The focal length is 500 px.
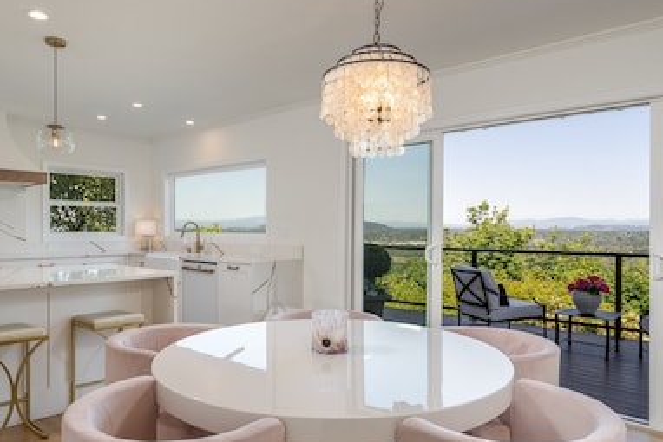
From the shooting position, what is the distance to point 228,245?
229 inches

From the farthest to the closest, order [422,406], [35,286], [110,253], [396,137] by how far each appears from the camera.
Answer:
[110,253]
[35,286]
[396,137]
[422,406]

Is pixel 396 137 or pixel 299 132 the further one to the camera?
pixel 299 132

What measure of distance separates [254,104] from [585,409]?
169 inches

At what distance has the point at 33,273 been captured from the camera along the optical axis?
3.27m

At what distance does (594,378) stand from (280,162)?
3.42 metres

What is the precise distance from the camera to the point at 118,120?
5.69 m

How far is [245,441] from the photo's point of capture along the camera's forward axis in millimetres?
1089

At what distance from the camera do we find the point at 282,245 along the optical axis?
5.11 metres

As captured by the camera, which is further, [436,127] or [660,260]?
[436,127]

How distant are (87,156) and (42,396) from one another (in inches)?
150

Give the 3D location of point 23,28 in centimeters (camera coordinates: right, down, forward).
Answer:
(-193, -119, 313)

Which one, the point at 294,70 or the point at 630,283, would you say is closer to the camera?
the point at 294,70

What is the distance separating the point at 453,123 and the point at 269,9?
1.68 m

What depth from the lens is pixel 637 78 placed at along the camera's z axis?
10.4ft

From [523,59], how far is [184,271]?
12.6ft

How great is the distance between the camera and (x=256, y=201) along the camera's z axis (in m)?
5.67

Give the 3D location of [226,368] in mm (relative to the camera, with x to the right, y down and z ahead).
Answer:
(-350, 491, 1606)

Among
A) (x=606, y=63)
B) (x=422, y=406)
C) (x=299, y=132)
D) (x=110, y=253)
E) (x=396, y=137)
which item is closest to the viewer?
(x=422, y=406)

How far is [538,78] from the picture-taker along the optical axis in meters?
3.54

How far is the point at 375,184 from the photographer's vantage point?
4.50 meters

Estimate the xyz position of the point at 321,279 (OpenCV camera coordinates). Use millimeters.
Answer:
(-101, 568, 4689)

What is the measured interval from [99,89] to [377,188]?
263 cm
